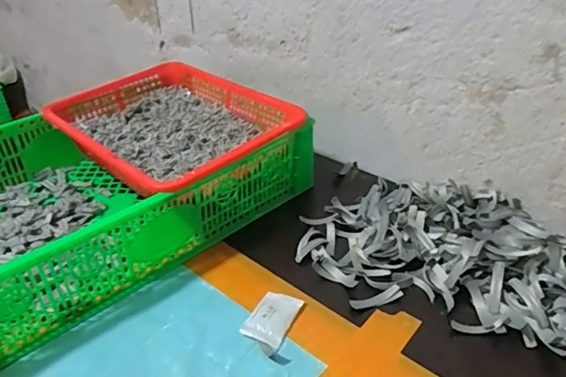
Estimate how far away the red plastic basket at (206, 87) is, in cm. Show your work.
Edge pixels: (43, 110), (305, 120)
Real size ≈ 34.8 cm
Apparent size = √((305 − 43)² + (120 − 110)²) = 262 px
Focal length ≈ 490 px
Distance from the camera = focal length × real size ÷ apparent size = 490 × 34.8 ÷ 262 = 65.1 cm
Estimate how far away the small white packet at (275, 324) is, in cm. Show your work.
Edge pixels: (299, 299), (267, 356)
Real size ≈ 6.3 cm
Apparent size = √((299 − 267)² + (356 − 299)²) = 65 px
Distance from the camera = focal length × real size ÷ apparent size = 490 × 6.3 ÷ 65 = 47.5 cm
